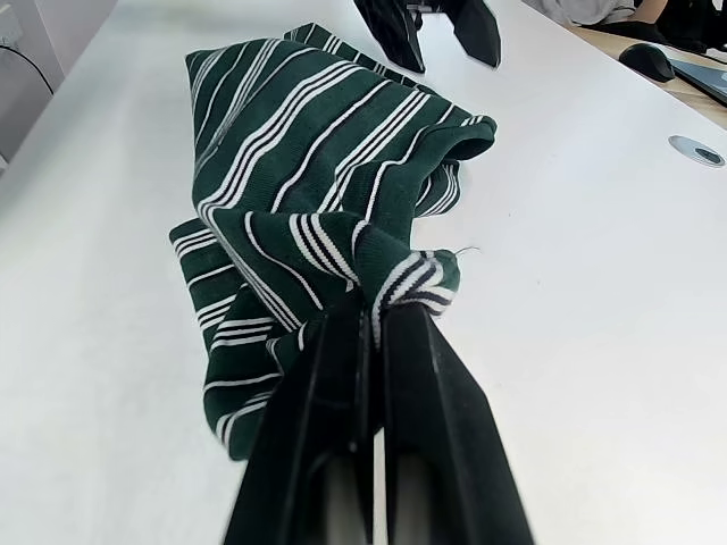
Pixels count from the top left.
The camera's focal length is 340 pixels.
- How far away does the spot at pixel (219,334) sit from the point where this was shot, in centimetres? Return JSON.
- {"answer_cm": 14.7}
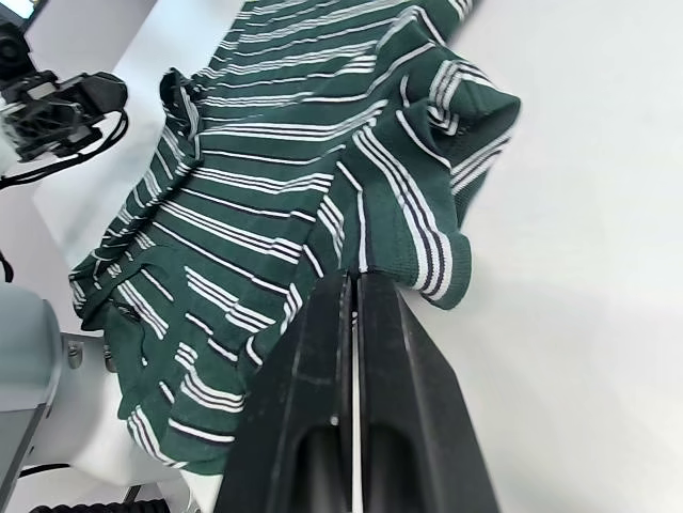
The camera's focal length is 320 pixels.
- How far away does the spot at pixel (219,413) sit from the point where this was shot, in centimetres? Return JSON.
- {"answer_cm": 15.1}
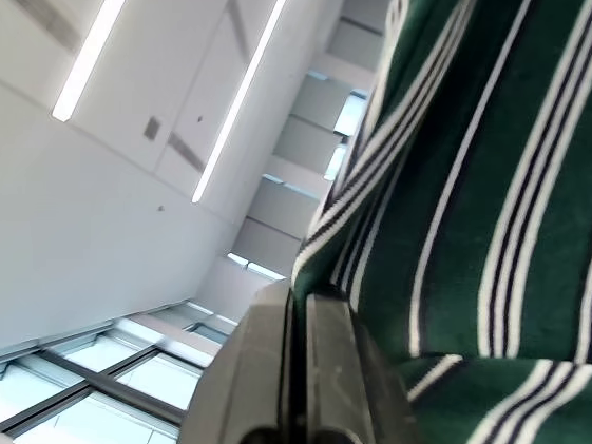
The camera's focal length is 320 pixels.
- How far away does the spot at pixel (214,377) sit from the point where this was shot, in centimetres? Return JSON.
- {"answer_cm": 6.0}
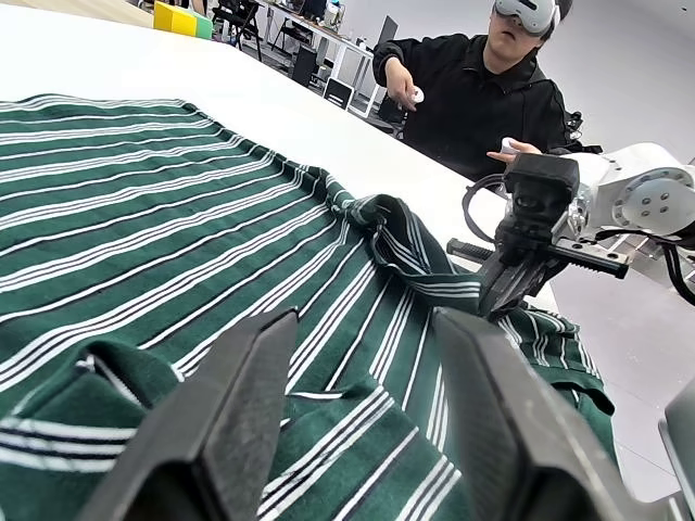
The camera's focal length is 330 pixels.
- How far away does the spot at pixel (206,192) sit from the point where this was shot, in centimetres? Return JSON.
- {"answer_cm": 25.2}
